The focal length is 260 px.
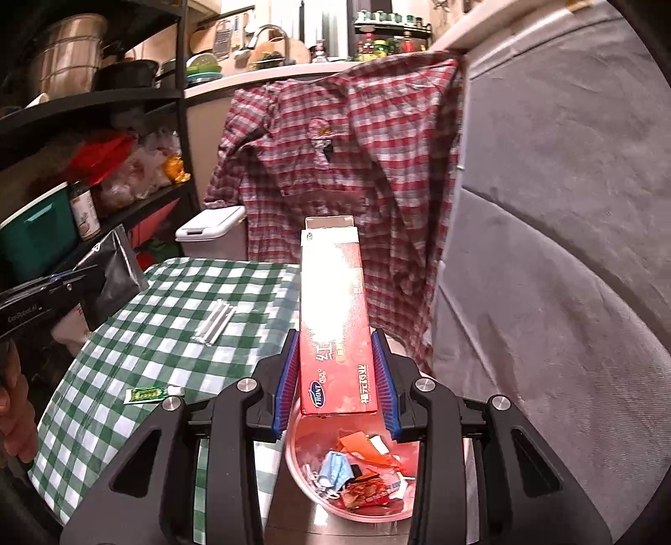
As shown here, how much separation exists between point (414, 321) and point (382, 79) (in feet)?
2.017

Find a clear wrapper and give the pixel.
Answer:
(214, 321)

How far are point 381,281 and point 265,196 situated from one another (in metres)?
0.497

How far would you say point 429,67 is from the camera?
36.1 centimetres

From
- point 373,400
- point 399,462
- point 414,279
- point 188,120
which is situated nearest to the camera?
point 373,400

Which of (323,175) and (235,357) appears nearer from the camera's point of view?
(235,357)

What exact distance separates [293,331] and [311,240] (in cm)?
5.6

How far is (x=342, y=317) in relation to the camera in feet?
0.399

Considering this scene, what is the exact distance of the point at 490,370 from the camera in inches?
10.59

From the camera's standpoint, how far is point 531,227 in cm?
20.4

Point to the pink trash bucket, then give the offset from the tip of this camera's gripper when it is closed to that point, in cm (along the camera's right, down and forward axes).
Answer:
(297,471), offset (-4.7, 20.2, 11.4)

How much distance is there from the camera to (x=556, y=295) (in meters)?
0.162

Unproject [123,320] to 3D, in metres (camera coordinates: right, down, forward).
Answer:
(-0.455, 0.097, 0.410)

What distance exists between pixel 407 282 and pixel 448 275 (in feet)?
0.547

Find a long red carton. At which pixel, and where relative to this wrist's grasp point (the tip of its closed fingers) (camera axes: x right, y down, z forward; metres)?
[334,319], offset (-0.002, -0.016, -0.008)

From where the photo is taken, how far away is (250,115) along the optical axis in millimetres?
682

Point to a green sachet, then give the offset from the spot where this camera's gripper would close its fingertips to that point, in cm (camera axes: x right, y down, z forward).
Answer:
(147, 394), offset (-28.4, 14.4, 15.0)

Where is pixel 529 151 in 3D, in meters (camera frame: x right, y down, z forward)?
(0.203, -0.130, 0.189)

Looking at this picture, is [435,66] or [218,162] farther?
[218,162]

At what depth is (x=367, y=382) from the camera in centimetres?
10.4

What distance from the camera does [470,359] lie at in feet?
1.074
